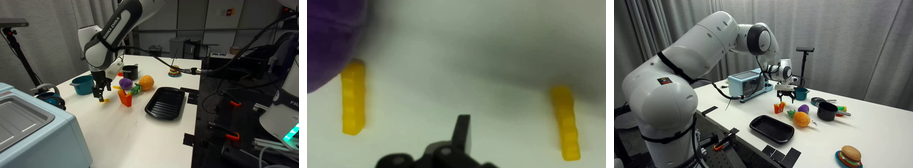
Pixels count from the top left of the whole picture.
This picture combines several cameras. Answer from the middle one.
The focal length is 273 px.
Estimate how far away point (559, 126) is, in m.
0.18
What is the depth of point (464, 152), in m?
0.12
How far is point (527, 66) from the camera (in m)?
0.17
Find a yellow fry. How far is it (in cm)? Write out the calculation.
Position in the image: (566, 123)
Edges: (559, 85), (574, 161)
Apparent size = sqrt((574 - 559)^2 + (161 - 85)^2) = 77 px
Actual size: about 5.2 cm
Depth = focal length * actual size / apparent size = 273 * 5.2 / 77 = 18.4 cm
